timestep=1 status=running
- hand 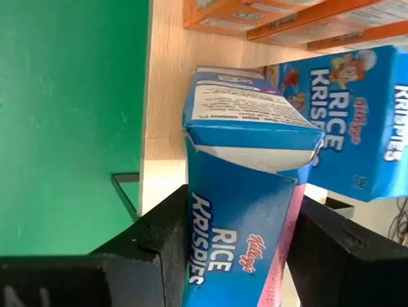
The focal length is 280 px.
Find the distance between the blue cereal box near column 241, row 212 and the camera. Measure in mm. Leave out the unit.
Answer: 76
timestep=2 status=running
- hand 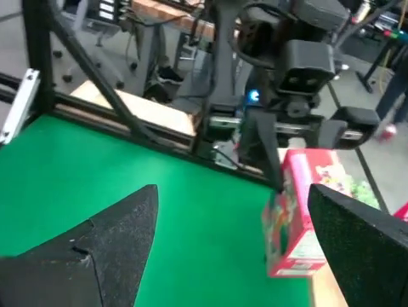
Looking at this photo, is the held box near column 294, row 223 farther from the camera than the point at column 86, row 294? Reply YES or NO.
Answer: YES
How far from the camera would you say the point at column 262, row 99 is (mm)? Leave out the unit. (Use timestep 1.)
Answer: 96
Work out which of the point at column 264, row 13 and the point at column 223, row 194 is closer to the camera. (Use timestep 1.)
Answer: point at column 223, row 194
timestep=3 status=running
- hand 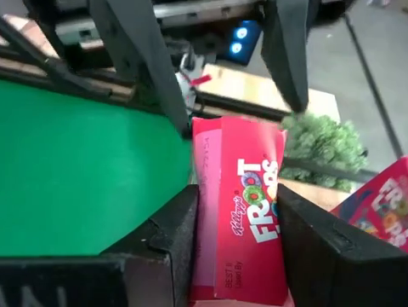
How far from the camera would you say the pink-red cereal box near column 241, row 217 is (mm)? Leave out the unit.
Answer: 90
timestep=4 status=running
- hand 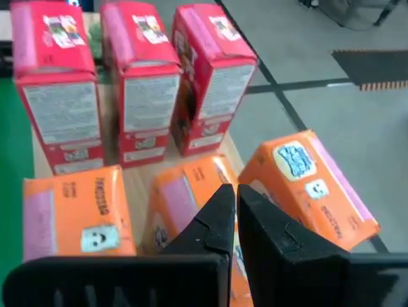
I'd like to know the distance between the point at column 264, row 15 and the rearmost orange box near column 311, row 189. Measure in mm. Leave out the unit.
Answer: 2672
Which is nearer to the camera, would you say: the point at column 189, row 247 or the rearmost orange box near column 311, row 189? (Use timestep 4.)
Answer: point at column 189, row 247
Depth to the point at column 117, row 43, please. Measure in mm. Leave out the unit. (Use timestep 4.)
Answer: 178
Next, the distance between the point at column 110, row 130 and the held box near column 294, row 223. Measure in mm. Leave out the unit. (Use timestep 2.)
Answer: 504
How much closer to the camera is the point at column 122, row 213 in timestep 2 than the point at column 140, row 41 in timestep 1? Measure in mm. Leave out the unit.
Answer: 246
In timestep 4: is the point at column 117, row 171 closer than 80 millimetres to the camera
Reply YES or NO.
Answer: NO
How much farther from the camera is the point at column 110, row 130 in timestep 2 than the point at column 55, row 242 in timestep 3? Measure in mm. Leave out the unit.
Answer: 261
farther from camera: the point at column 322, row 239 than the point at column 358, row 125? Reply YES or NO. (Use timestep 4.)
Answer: NO
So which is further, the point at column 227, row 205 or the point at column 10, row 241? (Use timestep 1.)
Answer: point at column 10, row 241
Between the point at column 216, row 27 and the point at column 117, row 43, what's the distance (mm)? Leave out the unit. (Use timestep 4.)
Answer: 78
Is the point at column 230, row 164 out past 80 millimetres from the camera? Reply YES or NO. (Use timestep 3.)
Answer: YES
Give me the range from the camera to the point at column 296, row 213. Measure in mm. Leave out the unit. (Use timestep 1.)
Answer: 76
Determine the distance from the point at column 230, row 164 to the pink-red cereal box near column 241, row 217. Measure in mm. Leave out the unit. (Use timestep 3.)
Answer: 19
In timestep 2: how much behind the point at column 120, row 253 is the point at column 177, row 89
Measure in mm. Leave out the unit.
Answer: 2064
